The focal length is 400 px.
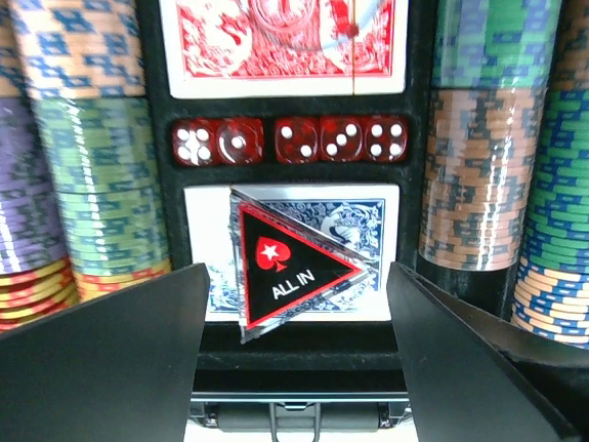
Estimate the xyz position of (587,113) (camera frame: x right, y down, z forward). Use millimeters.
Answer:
(104, -38, 139)

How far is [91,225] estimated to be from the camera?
0.15 m

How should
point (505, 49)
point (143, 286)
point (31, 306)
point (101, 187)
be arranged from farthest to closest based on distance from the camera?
point (31, 306), point (101, 187), point (505, 49), point (143, 286)

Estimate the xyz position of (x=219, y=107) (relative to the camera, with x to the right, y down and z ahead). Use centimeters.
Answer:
(-3.0, -4.6, 16.2)

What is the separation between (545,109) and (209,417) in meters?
0.22

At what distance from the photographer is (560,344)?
0.07 m

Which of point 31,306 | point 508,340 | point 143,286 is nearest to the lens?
point 508,340

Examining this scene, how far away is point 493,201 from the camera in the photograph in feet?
0.47

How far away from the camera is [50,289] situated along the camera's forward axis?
0.17 meters

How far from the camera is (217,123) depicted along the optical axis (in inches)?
6.39

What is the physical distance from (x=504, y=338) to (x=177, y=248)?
13.8cm

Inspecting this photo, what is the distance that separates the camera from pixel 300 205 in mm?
169

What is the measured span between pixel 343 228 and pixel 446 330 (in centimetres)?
8.5

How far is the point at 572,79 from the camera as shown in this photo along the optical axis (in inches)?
5.54

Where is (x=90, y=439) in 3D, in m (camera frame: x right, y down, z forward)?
(-0.035, 0.038, 0.069)

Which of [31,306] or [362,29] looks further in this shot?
[31,306]

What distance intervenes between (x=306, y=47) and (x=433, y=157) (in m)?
0.06

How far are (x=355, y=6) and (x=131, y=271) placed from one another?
132 millimetres

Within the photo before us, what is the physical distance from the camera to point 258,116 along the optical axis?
16.6 cm

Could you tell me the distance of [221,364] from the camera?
0.18 meters

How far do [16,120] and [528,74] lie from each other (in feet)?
0.60

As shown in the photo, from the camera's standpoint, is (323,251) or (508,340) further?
(323,251)

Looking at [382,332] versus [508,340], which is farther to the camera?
[382,332]
